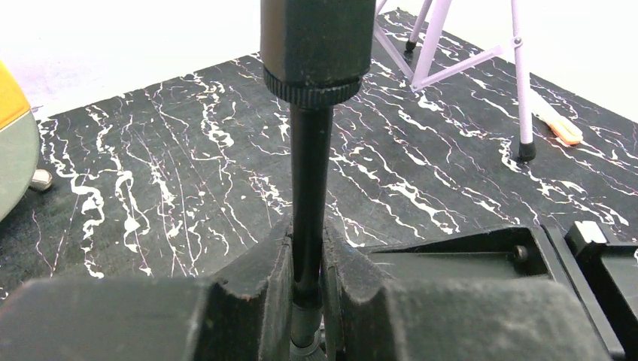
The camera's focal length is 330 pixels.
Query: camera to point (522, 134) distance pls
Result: around 41 cm
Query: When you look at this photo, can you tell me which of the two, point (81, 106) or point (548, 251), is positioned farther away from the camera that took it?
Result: point (81, 106)
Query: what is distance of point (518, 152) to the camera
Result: around 44 cm
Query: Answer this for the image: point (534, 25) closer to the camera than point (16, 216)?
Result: no
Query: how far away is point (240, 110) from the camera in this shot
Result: around 48 cm
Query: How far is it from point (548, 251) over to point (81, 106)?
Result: around 58 cm
